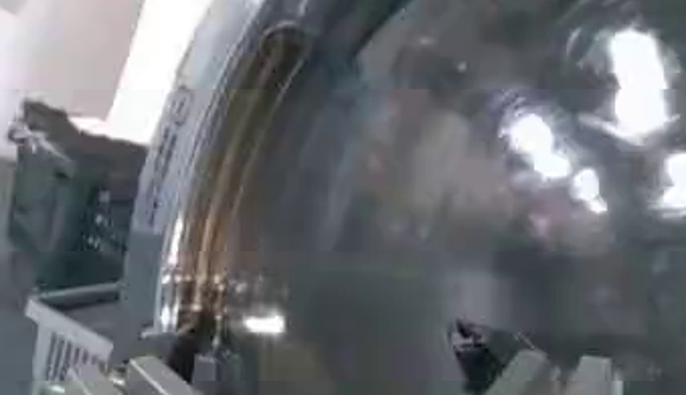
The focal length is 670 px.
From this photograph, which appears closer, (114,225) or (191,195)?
(191,195)

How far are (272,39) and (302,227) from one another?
11.1 cm

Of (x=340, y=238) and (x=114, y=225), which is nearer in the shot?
(x=340, y=238)

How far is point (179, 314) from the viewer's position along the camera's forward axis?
379mm

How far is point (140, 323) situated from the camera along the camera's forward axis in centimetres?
38.9

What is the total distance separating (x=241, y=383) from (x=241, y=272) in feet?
0.212

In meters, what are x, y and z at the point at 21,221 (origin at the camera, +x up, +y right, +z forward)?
(-0.066, -0.878, 1.769)

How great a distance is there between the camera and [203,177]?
36.7cm

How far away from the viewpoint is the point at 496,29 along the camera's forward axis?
0.348 metres

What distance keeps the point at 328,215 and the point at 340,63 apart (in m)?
0.088

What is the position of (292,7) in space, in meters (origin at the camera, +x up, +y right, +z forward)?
(0.100, -0.027, 0.350)

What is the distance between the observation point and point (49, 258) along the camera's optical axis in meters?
1.646

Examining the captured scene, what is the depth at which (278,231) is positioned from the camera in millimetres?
397

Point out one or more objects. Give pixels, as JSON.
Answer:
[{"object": "domed glass", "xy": [595, 102]}]

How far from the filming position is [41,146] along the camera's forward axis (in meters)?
1.602

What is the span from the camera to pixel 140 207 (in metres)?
0.396

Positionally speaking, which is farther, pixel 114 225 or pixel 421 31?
pixel 114 225

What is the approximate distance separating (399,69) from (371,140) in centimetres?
4.3
